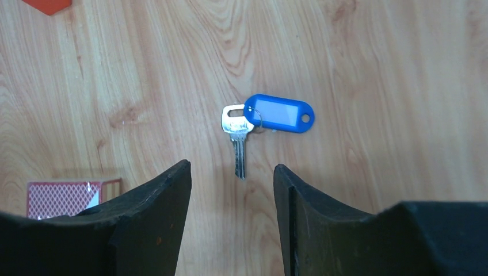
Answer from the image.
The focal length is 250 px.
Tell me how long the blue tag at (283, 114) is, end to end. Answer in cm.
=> About 4.8 cm.
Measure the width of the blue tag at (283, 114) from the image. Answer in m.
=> I'd put it at 0.022 m.
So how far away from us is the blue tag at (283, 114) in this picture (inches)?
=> Roughly 6.6 in.
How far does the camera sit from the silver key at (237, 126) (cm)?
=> Around 17.8 cm.
